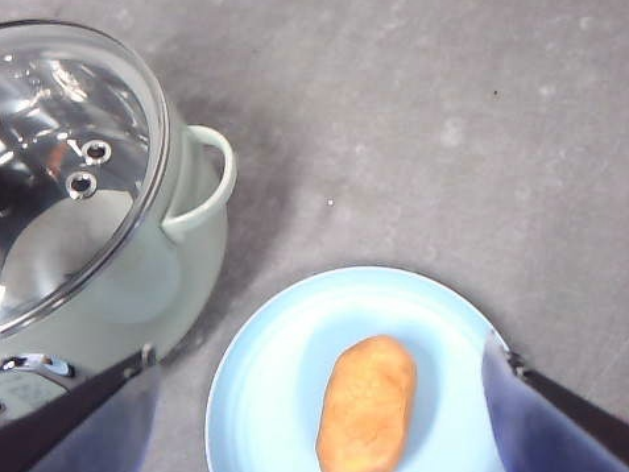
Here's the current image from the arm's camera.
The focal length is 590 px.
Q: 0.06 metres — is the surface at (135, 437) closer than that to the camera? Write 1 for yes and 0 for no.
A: 0
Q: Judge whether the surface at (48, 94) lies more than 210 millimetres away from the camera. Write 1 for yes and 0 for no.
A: 1
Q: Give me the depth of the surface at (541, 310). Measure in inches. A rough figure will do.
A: ~16 inches.
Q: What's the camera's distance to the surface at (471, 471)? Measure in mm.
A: ~358 millimetres.
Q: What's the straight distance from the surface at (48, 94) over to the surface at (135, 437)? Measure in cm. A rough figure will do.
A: ~38 centimetres.
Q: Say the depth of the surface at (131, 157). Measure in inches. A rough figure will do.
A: ~17 inches.
